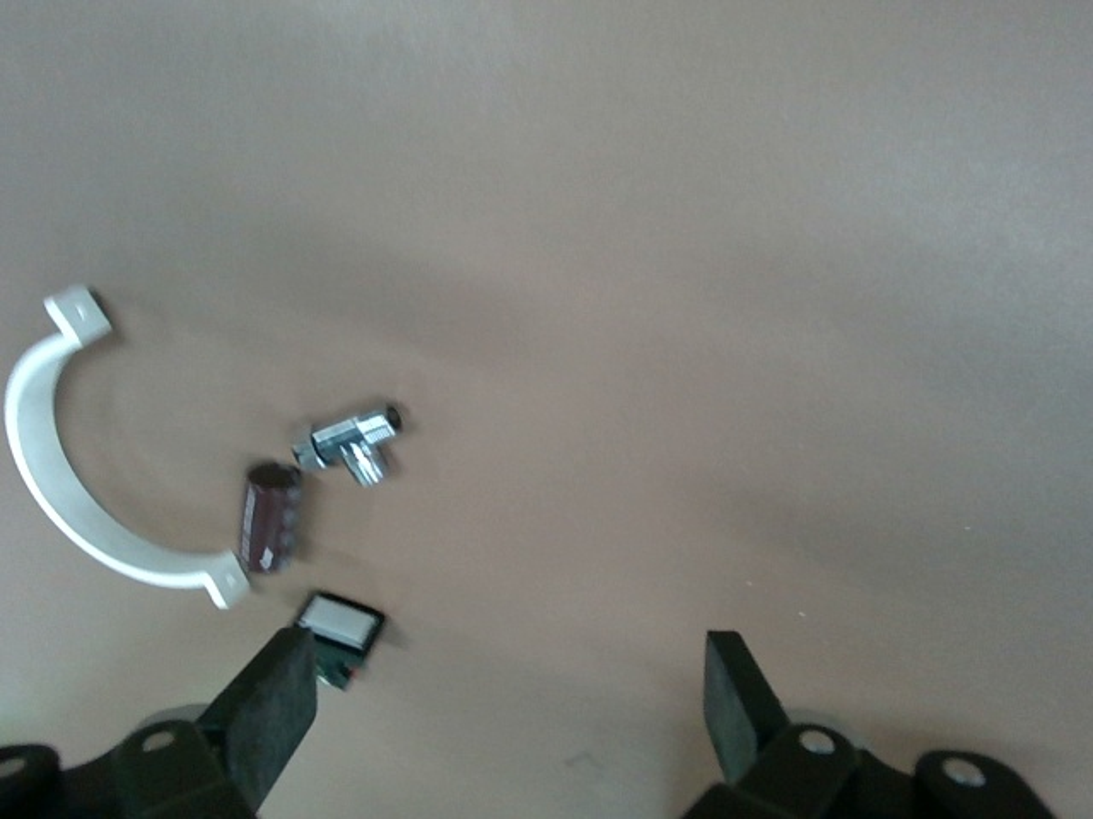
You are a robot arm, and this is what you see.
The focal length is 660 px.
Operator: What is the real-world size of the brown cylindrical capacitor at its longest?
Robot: 2.6 inches
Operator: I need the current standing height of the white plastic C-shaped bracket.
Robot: 0.9 inches
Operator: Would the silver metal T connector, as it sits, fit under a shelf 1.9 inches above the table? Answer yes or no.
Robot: yes
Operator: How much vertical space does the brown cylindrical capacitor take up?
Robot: 1.0 inches
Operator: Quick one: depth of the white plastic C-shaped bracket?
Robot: 15.4 inches
